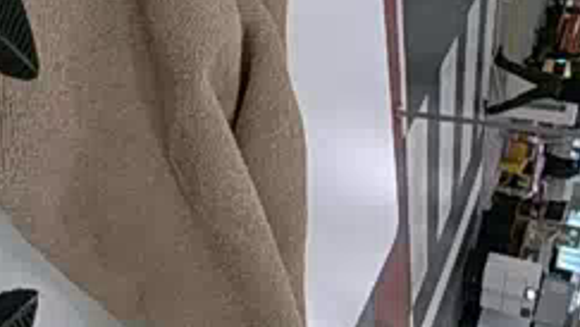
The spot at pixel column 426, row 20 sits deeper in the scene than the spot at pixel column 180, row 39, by 3.7 m.
